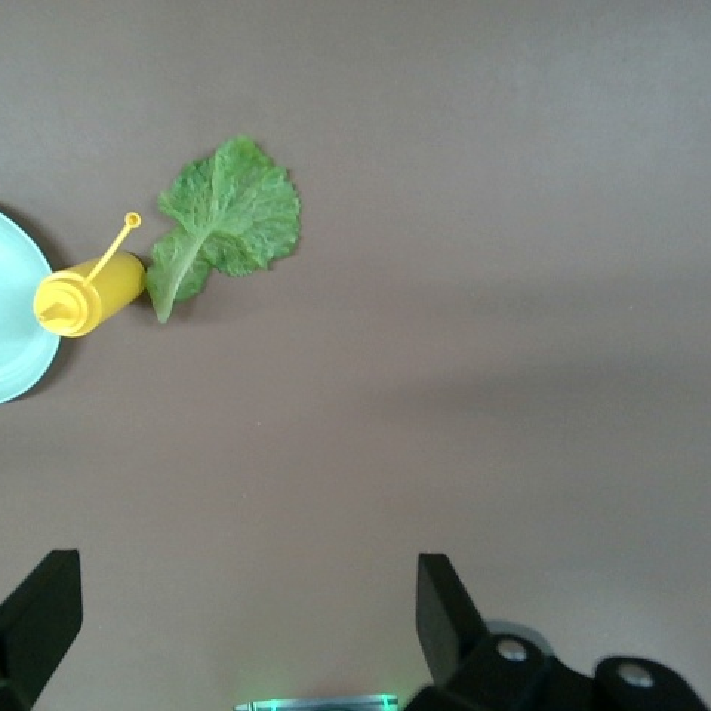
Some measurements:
If I draw an arrow from the gripper to the leaf located at column 222, row 224, does it point left or right?
A. left
B. right
A.

If an outpainting tool extended the scene outward past the mustard bottle located at column 89, row 294, away from the leaf located at column 222, row 224, which border would grow, right or left?
A. right
B. left
B.

